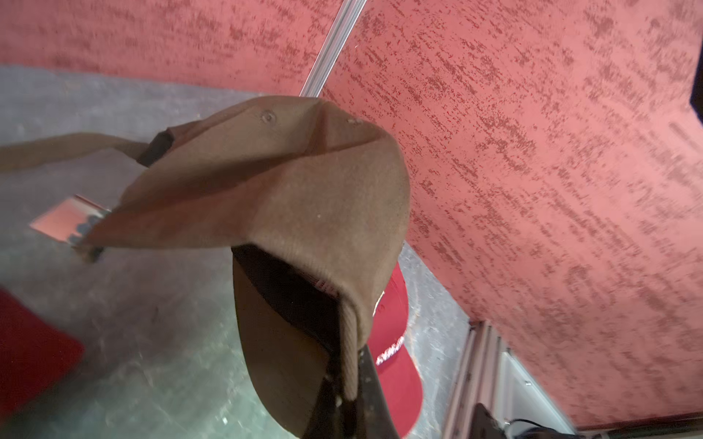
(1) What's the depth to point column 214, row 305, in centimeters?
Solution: Point column 214, row 305 sits about 28.3 cm away.
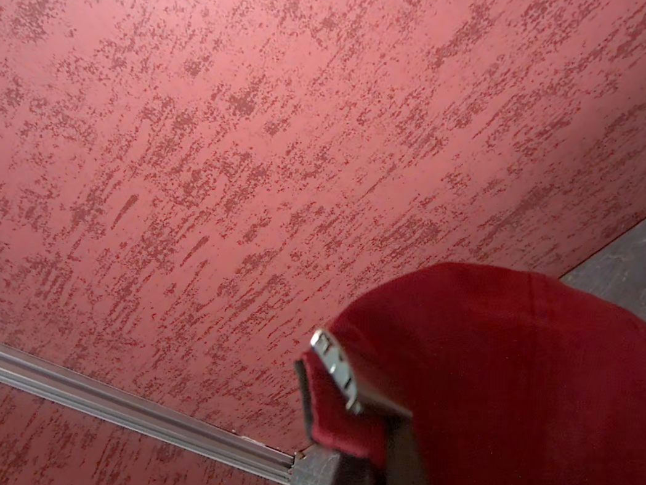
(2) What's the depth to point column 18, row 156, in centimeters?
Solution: Point column 18, row 156 sits about 47.6 cm away.
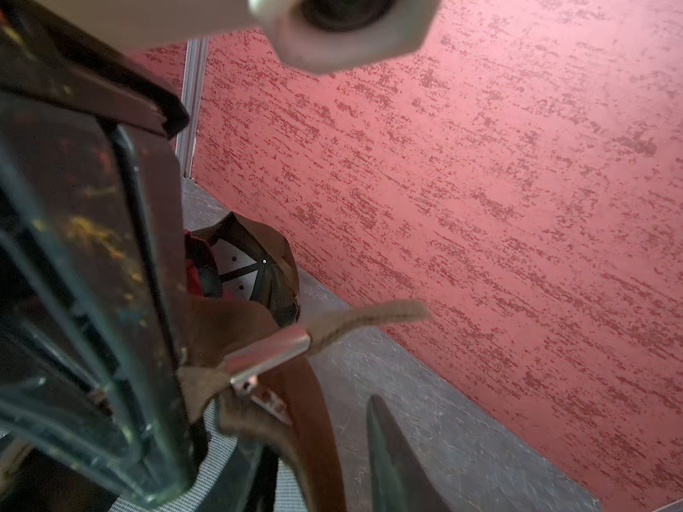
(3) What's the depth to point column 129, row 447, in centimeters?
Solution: Point column 129, row 447 sits about 6.5 cm away.
